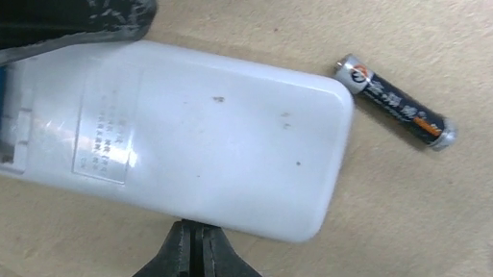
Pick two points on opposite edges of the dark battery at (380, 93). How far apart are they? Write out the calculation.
Real span ~ 4.4 cm
Endpoints: (336, 64), (453, 142)
Span in the image = sqrt((453 - 336)**2 + (142 - 64)**2) = 141 px
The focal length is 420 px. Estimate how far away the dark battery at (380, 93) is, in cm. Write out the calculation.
Distance = focal length * real span / span in the image = 420 * 4.4 / 141 = 13.1 cm
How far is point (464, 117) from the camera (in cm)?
13.6
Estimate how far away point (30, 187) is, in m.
0.159
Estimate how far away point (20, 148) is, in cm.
13.5
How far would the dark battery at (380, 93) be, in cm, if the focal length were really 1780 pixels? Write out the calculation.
Distance = focal length * real span / span in the image = 1780 * 4.4 / 141 = 55.5 cm
